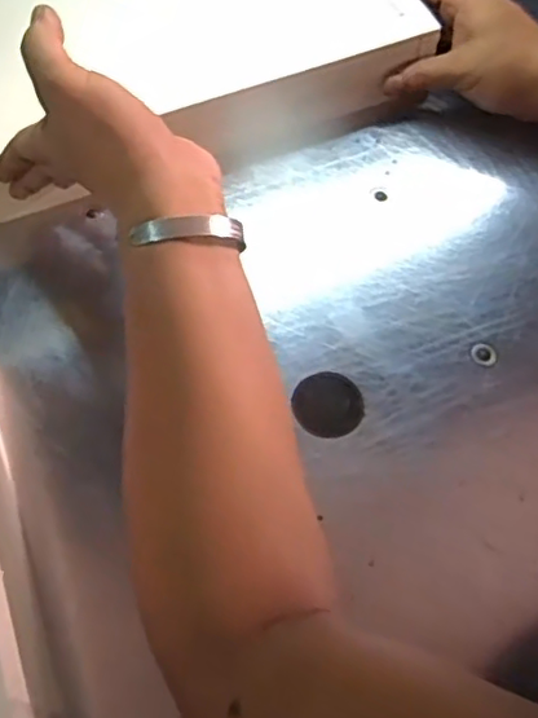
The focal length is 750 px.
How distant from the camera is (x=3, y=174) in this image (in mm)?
469

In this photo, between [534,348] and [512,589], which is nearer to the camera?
[512,589]

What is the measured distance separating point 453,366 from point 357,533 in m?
0.119

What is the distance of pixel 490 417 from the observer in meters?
0.456

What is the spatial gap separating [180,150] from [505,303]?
237 mm

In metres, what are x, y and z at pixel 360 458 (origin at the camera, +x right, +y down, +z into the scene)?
(0.051, 0.056, 0.446)

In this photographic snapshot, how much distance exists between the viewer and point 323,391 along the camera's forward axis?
1.517 ft

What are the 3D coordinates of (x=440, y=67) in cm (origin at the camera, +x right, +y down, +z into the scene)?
(12.1, -20.7, 52.7)

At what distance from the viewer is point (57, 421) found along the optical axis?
1.487 ft

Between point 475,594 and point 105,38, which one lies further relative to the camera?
point 105,38

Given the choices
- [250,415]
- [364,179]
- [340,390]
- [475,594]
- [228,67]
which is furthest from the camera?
[364,179]

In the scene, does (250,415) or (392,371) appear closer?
(250,415)

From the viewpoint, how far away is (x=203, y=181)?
1.229 feet

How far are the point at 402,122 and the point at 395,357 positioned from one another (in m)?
0.201

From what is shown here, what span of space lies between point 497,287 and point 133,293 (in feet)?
0.839

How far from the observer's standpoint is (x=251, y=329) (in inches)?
14.22

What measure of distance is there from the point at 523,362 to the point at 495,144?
0.587ft

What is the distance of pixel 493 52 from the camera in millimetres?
504

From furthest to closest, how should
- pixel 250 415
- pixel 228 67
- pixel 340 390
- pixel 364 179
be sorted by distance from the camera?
pixel 364 179 > pixel 228 67 > pixel 340 390 > pixel 250 415

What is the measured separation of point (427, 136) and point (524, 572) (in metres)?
0.309

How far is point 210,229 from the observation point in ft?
1.170

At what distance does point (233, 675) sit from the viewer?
11.90 inches

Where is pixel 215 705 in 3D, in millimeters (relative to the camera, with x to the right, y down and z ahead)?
(-22, 132, 303)
